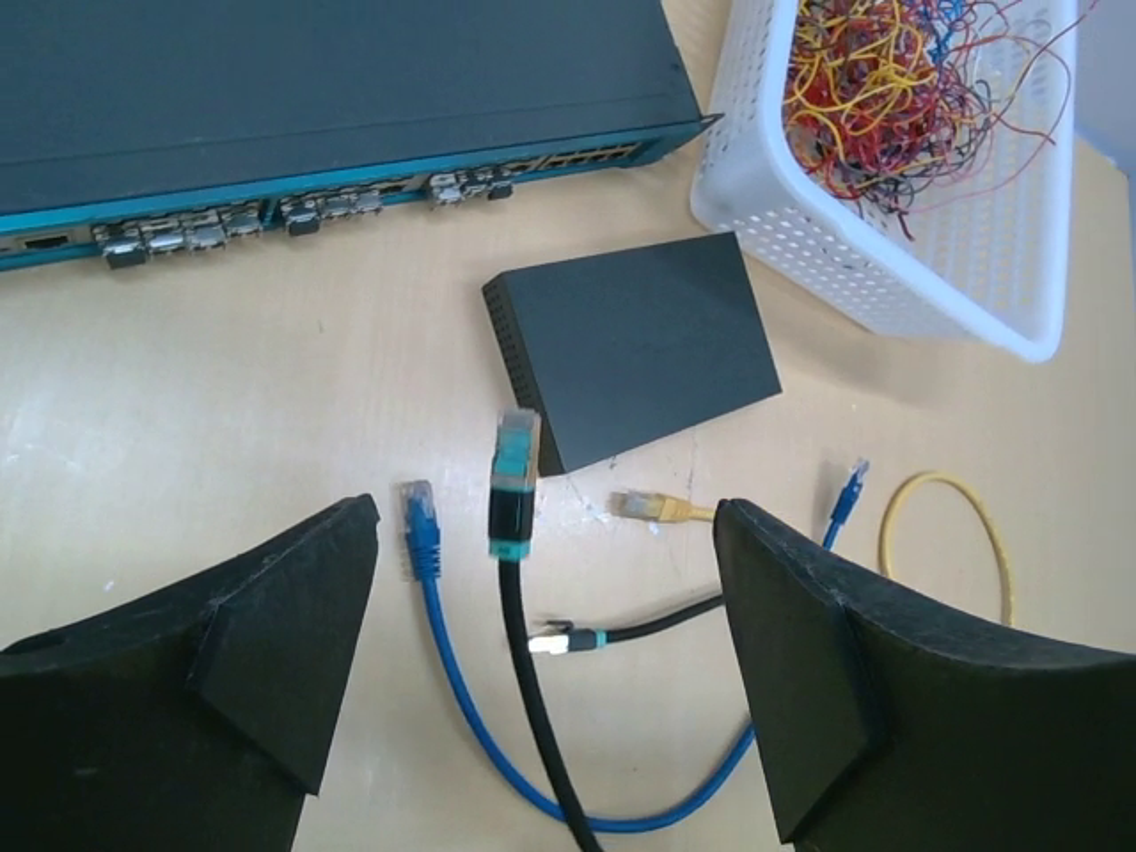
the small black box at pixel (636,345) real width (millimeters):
96
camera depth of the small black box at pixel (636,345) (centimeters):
35
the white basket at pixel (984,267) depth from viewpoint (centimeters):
46
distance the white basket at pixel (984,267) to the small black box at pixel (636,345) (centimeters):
28
